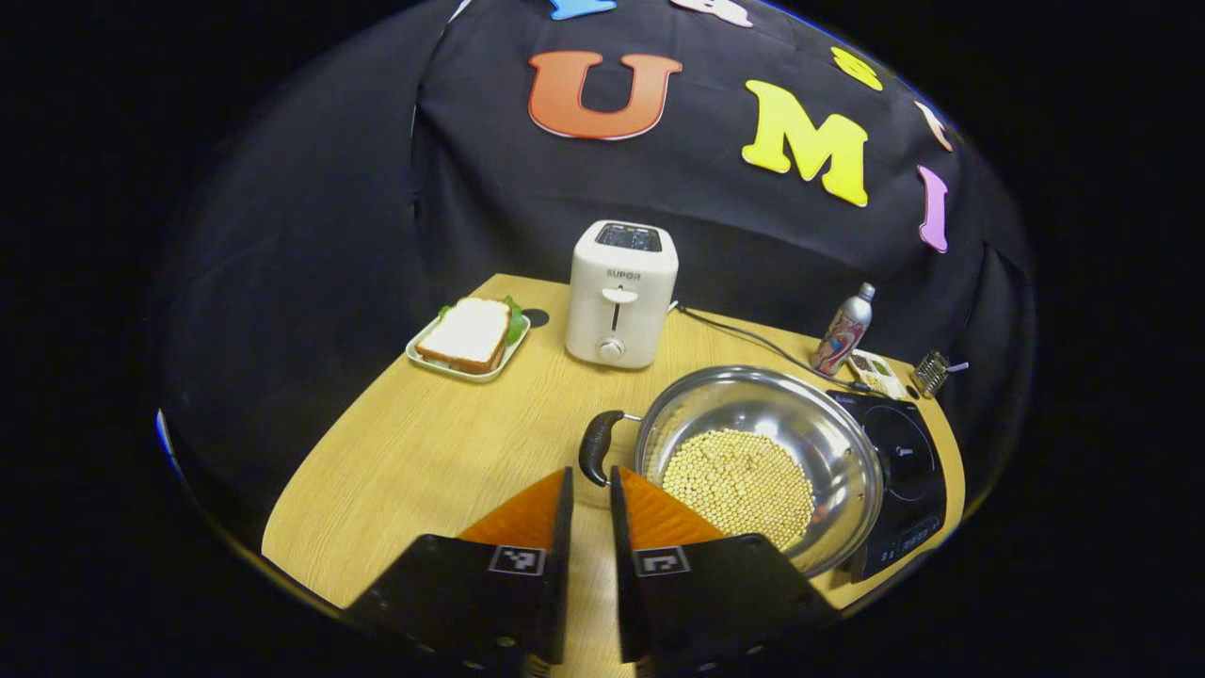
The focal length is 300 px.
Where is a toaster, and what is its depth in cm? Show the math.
Pixel: (625, 255)
Edges: (571, 287), (671, 301)
Apparent size = sqrt((671 - 571)^2 + (301 - 287)^2) = 101 px
Physical size: about 11.2 cm
Distance from the camera = focal length * physical size / apparent size = 300 * 11.2 / 101 = 33.3 cm
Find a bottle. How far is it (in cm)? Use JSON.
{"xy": [851, 321], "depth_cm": 35.4}
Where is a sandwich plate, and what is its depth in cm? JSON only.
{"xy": [437, 365], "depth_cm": 32.1}
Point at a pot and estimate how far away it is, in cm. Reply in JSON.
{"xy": [730, 396], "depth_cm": 29.4}
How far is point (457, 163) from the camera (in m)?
0.479
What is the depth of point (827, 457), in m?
0.234
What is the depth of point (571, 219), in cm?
56.4
